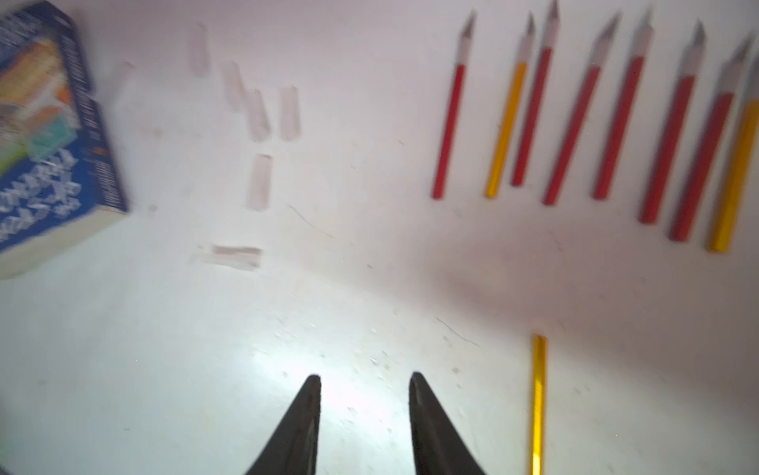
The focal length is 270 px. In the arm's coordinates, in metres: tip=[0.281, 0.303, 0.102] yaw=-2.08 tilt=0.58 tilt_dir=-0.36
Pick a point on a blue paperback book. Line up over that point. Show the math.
Blue paperback book: pixel (61, 196)
Going straight down, the gripper lands at: (381, 328)
Error right in the image ≈ -0.249 m
Error up in the image ≈ 0.091 m
Image right, in the arm's axes = (cos(yaw), sin(yaw)) = (cos(-2.08), sin(-2.08)) = (-0.487, -0.873)
Image up, in the arm's axes = (-sin(yaw), cos(yaw)) = (0.873, -0.487)
Move = error right × image right + error up × image up = -0.249 × (-0.487, -0.873) + 0.091 × (0.873, -0.487) = (0.201, 0.173) m
New position = tip + move = (0.281, 0.303) + (0.201, 0.173) = (0.482, 0.476) m
Distance to move = √(0.201² + 0.173²) = 0.265 m
Lined up before moving (within 0.02 m)? 0.265 ≥ 0.02, so no
